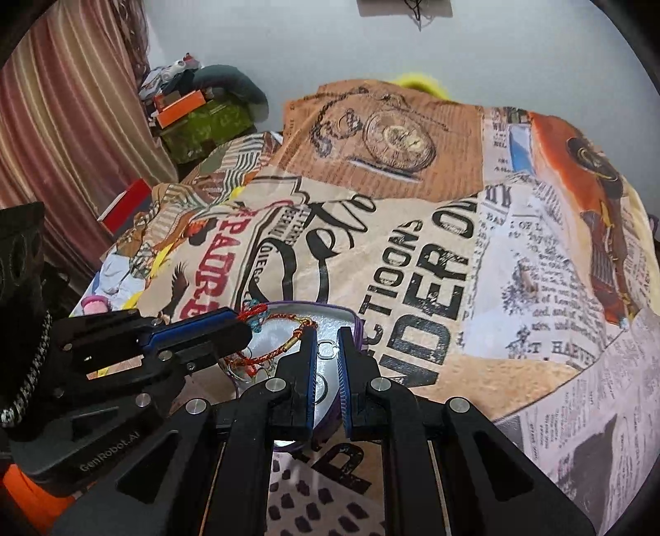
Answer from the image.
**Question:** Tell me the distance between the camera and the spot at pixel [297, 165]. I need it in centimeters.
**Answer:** About 39.4cm

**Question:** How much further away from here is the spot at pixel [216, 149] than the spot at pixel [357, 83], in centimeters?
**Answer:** About 53.1cm

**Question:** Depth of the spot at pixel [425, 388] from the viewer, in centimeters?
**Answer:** About 14.1cm

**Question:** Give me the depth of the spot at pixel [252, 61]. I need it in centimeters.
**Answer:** About 106.0cm

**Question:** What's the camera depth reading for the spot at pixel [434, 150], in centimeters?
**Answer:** About 37.5cm

